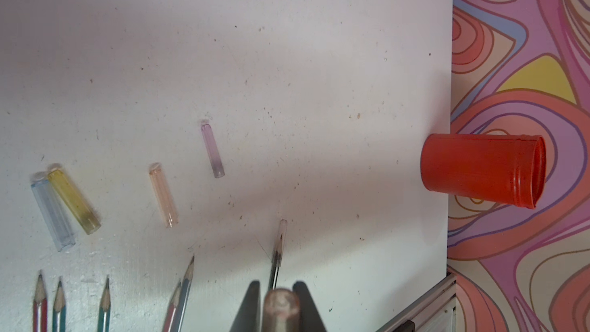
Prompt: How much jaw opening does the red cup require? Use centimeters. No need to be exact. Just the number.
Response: 10

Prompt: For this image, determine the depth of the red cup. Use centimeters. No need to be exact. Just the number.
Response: 41

